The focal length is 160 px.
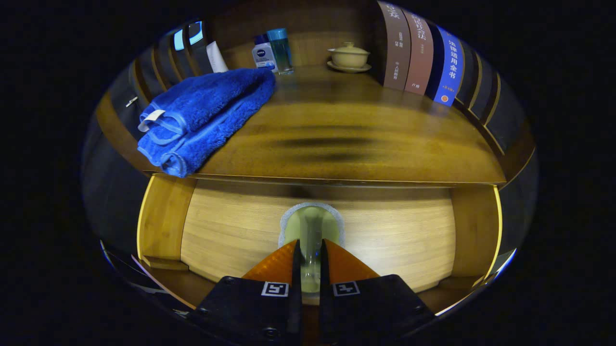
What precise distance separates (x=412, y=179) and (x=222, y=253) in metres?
0.261

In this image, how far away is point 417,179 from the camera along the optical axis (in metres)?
0.100

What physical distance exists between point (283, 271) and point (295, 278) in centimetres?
1.2

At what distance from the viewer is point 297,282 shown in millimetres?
67

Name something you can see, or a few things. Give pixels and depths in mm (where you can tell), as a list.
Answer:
- folded blue towel [202,117]: 111 mm
- pale drawer handle [311,226]
- saucer [349,69]: 209 mm

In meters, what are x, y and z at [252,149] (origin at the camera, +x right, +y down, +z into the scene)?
(-0.053, -0.030, 0.131)

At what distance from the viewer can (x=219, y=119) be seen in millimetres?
129

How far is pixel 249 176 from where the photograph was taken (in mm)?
116

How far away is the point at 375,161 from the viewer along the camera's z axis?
11.2 cm

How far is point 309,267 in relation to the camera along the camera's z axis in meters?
0.113

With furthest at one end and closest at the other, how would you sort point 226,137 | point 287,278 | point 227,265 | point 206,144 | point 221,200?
point 221,200, point 227,265, point 226,137, point 206,144, point 287,278

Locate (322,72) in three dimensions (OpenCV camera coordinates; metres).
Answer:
(0.020, -0.228, 0.228)

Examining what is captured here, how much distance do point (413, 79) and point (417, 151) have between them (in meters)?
0.164

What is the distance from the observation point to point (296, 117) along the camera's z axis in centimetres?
15.0

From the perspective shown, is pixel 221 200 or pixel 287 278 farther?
pixel 221 200

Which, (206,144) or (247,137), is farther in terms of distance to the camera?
(247,137)

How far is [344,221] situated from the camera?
0.637 ft
